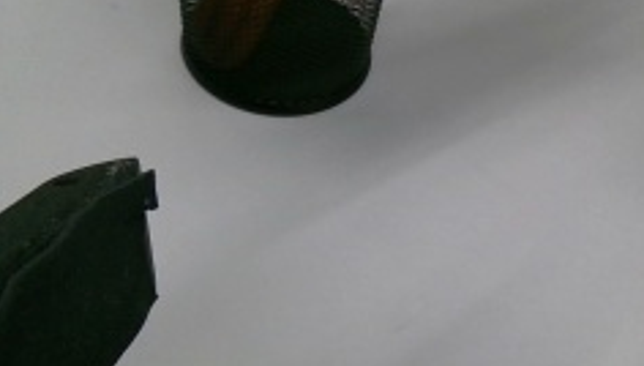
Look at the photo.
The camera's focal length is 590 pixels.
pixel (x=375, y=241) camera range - 21.7 centimetres
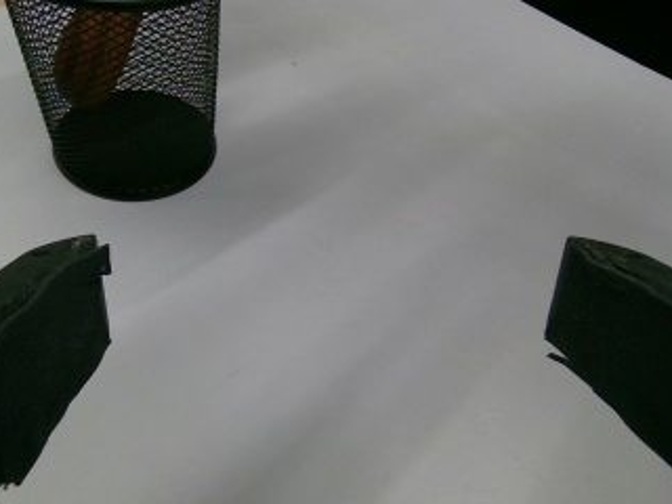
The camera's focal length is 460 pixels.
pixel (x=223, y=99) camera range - 27.7 centimetres
